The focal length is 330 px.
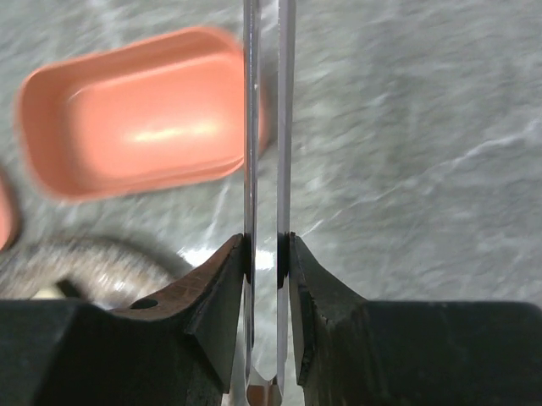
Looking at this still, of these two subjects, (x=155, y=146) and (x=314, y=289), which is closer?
(x=314, y=289)

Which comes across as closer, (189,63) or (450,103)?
(450,103)

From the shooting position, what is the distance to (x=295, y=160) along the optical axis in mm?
262

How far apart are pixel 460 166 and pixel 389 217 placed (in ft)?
0.207

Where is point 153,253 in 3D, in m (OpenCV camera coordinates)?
(-0.109, 0.046, 0.294)

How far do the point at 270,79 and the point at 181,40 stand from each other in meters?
0.069

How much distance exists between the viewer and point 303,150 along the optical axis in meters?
0.260

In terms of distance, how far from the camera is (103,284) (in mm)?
297

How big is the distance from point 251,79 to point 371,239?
0.172m

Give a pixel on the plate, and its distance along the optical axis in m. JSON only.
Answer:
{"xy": [77, 263], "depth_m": 0.296}

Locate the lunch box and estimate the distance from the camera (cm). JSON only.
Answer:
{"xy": [140, 118], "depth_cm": 27.5}

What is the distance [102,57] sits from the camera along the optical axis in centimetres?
24.2

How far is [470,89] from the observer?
0.235 m

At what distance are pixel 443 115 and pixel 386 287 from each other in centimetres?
13.7

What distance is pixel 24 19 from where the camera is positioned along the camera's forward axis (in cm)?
28.5

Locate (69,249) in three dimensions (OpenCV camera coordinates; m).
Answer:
(-0.182, 0.042, 0.288)

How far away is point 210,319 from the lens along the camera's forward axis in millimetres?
80

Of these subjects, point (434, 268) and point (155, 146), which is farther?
point (155, 146)

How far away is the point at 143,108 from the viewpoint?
27.3 centimetres
